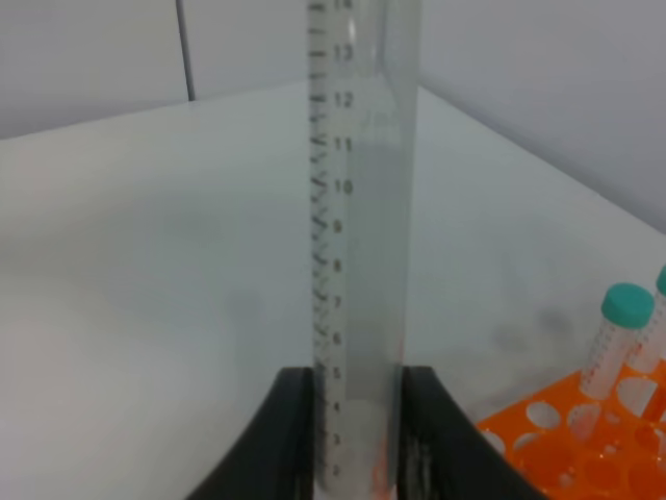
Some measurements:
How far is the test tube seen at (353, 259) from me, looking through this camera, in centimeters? 9.7 cm
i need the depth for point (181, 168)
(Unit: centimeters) 58.2 cm
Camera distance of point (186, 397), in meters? 0.378 m
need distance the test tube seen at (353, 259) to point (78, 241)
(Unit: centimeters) 43.9 cm
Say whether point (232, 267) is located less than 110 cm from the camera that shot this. yes
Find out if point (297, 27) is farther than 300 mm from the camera yes
